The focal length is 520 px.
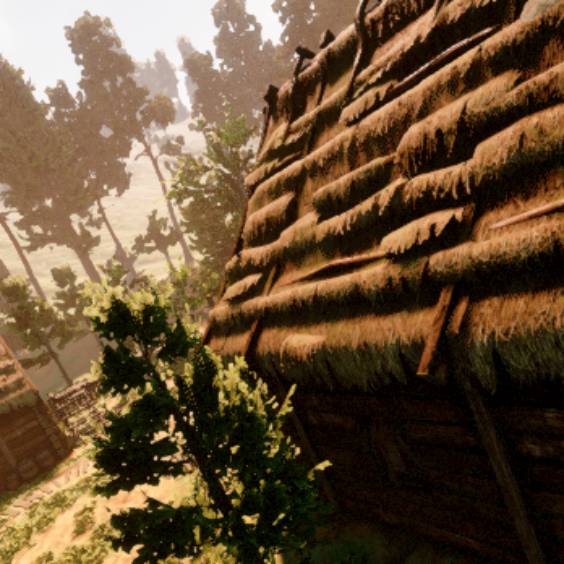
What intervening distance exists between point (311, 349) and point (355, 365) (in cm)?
86

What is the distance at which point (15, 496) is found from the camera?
19.4m

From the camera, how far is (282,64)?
69.9 meters

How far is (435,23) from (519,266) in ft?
13.8

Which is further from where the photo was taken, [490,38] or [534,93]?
[490,38]

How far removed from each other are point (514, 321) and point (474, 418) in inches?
67.6

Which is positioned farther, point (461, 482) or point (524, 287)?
point (461, 482)

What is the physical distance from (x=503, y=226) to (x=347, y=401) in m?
3.53

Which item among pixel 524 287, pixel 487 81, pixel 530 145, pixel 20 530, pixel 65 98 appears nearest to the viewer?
pixel 524 287

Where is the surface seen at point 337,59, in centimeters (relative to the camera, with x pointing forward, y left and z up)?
(1017, -96, 390)

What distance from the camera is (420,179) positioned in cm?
665

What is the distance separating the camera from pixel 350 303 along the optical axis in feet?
23.3

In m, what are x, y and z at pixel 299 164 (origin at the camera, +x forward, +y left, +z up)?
(9.78, -0.27, 2.02)

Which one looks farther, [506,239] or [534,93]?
[534,93]

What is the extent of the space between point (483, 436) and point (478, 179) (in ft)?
9.31

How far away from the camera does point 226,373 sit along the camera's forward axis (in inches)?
291

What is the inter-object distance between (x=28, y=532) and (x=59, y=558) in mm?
2771

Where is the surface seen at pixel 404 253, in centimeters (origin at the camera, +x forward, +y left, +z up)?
(650, -145, 29)

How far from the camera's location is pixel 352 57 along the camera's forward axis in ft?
32.4

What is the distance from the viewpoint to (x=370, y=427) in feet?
24.9

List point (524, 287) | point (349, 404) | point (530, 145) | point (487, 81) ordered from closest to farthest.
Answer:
point (524, 287) < point (530, 145) < point (487, 81) < point (349, 404)

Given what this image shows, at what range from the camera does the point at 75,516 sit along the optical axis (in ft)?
48.5

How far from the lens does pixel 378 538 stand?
27.0ft
